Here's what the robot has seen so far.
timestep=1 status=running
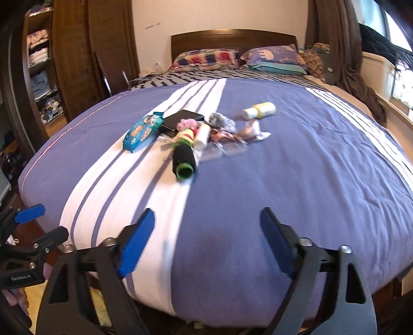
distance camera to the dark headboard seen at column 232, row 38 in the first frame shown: 127.8 centimeters
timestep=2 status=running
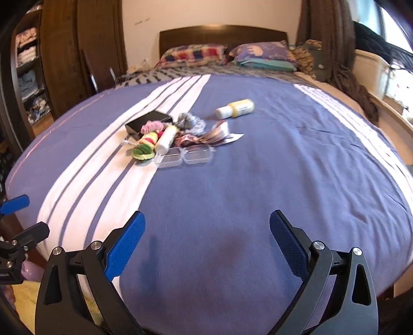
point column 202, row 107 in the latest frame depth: 34.3 centimeters
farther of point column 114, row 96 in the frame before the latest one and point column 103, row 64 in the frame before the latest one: Point column 103, row 64 in the frame before the latest one
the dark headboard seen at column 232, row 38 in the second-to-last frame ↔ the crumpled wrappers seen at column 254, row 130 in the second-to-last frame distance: 173.7 centimeters
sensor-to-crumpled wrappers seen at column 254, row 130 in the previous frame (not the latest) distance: 22.5 centimeters
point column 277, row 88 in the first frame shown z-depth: 56.1 centimeters
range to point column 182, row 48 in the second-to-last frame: 142.7 centimeters
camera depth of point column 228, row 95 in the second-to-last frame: 46.9 centimeters
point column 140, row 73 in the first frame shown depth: 170.8 centimeters
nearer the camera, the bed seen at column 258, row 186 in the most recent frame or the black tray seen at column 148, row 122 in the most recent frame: The bed
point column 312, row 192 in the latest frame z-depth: 14.4 centimeters
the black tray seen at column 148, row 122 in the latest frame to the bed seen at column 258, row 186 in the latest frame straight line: 18.3 centimeters
